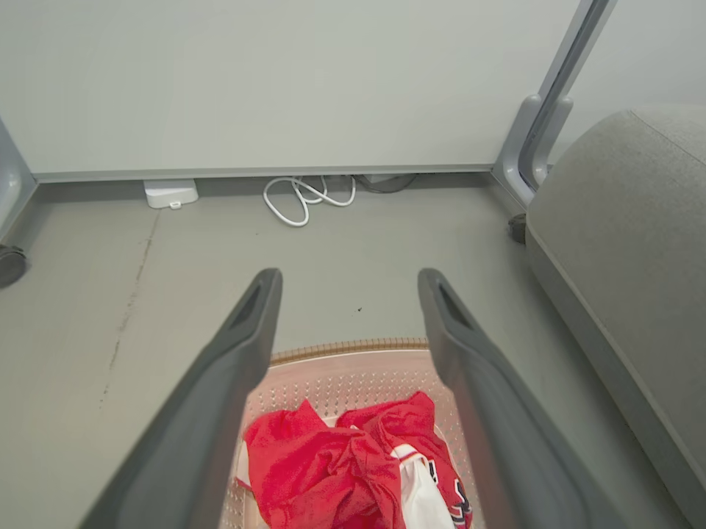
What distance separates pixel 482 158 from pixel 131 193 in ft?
2.468

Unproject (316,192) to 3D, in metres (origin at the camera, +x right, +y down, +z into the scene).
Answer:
(-0.078, -0.157, 0.771)

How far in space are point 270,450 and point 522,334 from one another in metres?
0.450

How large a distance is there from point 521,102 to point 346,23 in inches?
15.39

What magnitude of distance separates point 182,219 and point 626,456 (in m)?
0.816

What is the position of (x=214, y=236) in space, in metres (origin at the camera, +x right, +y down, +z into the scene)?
(-0.258, -0.053, 0.672)

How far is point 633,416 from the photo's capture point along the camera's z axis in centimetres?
43.6

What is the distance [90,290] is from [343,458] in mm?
496

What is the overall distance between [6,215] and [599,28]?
3.491ft

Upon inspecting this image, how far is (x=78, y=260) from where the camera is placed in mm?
601

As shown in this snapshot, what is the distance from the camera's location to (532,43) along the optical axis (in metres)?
0.613

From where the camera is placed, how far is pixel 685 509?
0.377 meters

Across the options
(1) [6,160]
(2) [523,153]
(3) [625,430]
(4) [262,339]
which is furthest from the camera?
(2) [523,153]

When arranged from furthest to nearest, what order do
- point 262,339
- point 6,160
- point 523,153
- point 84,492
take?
point 523,153
point 6,160
point 84,492
point 262,339

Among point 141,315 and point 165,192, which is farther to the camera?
point 165,192

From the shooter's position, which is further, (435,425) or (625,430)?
(625,430)

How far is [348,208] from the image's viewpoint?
772 mm

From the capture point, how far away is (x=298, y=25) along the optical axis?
527mm

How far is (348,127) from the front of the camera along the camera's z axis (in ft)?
2.199

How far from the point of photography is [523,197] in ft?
2.495

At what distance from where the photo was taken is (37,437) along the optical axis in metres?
0.424

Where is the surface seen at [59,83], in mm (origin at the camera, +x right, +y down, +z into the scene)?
(-440, -272, 521)
